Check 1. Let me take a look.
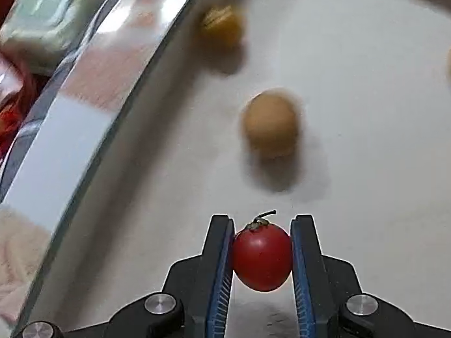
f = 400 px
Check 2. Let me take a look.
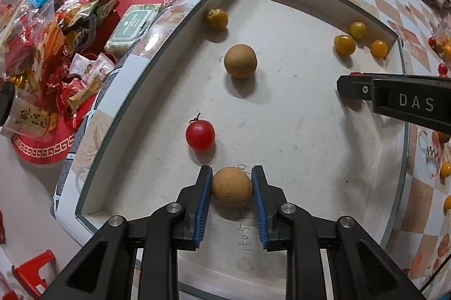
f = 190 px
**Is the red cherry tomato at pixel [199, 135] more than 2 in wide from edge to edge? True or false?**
false

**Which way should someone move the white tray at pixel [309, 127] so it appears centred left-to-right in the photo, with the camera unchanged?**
left

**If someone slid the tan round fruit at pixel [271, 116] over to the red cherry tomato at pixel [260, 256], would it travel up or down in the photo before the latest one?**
down

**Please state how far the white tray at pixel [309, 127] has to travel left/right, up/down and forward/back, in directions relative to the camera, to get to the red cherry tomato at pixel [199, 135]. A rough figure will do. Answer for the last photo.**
left: 3 in / down: 0 in / back: 1 in

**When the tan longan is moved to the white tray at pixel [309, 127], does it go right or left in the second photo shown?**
right

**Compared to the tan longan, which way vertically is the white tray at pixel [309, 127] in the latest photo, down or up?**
up

